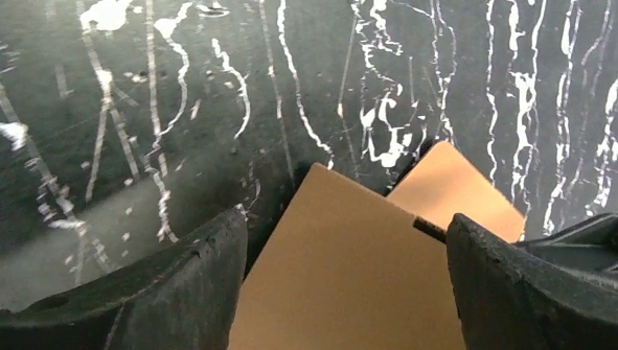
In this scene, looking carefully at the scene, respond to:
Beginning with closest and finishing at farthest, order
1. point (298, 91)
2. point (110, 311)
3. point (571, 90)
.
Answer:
point (110, 311)
point (298, 91)
point (571, 90)

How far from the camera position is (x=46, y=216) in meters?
0.160

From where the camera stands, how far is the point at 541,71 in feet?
1.009

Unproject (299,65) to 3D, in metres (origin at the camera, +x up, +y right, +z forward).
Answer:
(0.047, -0.004, 0.195)

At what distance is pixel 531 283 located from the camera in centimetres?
8.1

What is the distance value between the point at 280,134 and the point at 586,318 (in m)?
0.155

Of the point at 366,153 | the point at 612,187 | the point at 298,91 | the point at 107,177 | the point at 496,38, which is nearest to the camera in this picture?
the point at 107,177

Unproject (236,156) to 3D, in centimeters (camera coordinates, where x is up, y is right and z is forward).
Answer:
(0.8, -2.9, 19.2)

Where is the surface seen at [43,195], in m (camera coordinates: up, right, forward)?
(-0.007, -0.087, 0.157)

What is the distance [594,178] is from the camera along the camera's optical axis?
0.427 metres

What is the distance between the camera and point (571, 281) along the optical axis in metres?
0.083

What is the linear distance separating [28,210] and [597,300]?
0.534ft

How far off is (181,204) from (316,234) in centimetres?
5.5

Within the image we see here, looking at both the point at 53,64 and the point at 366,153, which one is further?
the point at 366,153

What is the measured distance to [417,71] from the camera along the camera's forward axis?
23.7cm

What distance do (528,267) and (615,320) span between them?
3.5cm

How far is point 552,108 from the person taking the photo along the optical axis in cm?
33.3

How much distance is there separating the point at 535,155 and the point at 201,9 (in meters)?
0.285

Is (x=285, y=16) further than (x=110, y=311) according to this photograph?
Yes

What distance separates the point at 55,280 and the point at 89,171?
41mm

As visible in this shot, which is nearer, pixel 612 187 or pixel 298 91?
pixel 298 91

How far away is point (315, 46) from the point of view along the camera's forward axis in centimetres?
19.6

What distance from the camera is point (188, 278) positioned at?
3.92 inches
